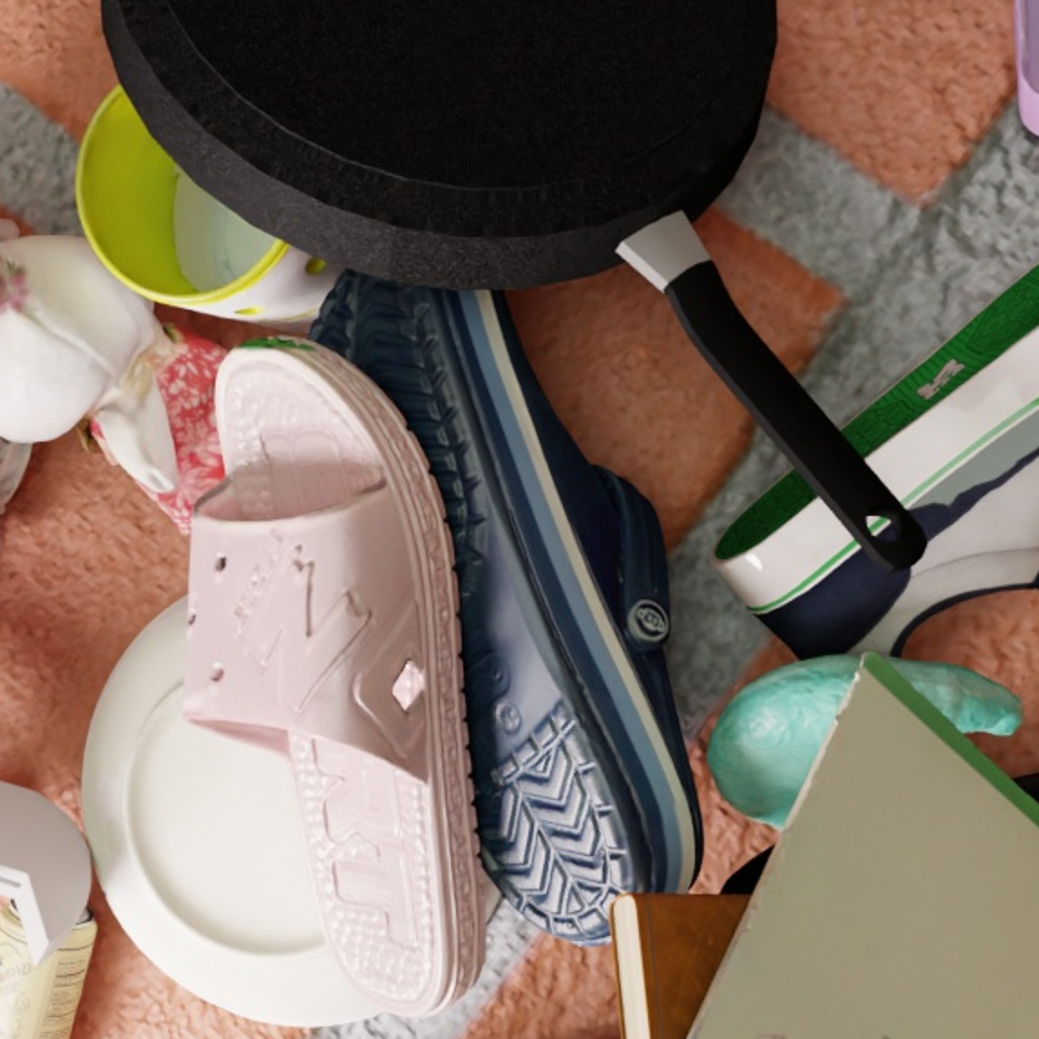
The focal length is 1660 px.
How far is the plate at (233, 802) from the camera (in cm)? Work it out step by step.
Edges: (160, 612), (312, 1028)
True size across the view ≈ 17.1 cm
Size in pixels = √((312 − 160)² + (1028 − 612)²) = 443 px
Distance from the camera = focal length × true size ÷ size in pixels = 1660 × 17.1 ÷ 443 = 64.1 cm
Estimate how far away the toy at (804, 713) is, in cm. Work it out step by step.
Edges: (721, 798), (1000, 685)
True size across the view ≈ 10.1 cm
Size in pixels = √((1000 − 721)² + (798 − 685)²) = 301 px
Distance from the camera = focal length × true size ÷ size in pixels = 1660 × 10.1 ÷ 301 = 55.7 cm
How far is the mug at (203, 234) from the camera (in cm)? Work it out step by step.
Edges: (85, 129), (316, 318)
True size across the view ≈ 10.7 cm
Size in pixels = √((316 − 85)² + (318 − 129)²) = 298 px
Distance from the camera = focal length × true size ÷ size in pixels = 1660 × 10.7 ÷ 298 = 59.6 cm
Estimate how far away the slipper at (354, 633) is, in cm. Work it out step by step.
Edges: (315, 342), (375, 1006)
True size across the view ≈ 22.2 cm
Size in pixels = √((375 − 315)² + (1006 − 342)²) = 667 px
Distance from the camera = focal length × true size ÷ size in pixels = 1660 × 22.2 ÷ 667 = 55.3 cm
